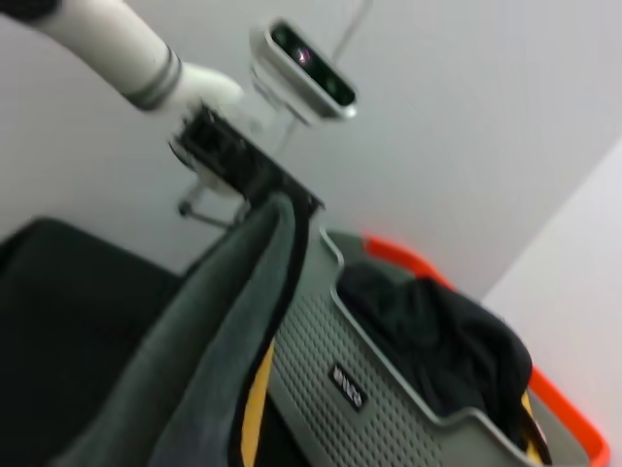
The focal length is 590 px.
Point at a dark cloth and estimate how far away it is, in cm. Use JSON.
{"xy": [457, 352], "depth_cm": 59.6}
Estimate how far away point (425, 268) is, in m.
0.821
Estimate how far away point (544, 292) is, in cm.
79.4
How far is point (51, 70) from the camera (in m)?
0.672
